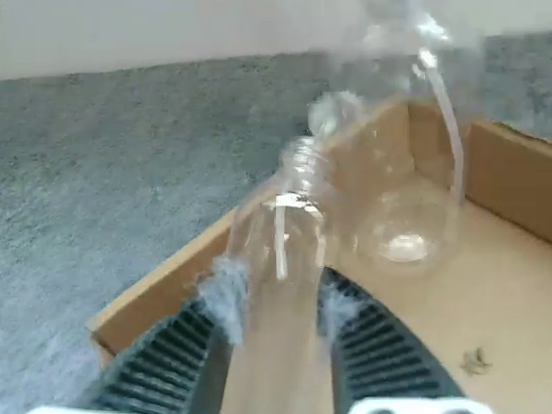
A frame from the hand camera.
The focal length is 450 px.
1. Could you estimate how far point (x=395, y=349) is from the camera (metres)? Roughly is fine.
Estimated at 0.10 metres.
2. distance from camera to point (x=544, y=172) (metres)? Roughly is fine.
About 0.17 metres from the camera.
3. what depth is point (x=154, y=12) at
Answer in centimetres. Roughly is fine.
33 centimetres from the camera.
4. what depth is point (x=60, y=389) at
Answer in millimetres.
Somewhere near 166 millimetres.
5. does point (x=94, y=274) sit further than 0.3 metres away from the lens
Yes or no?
no
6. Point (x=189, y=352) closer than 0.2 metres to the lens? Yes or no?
yes
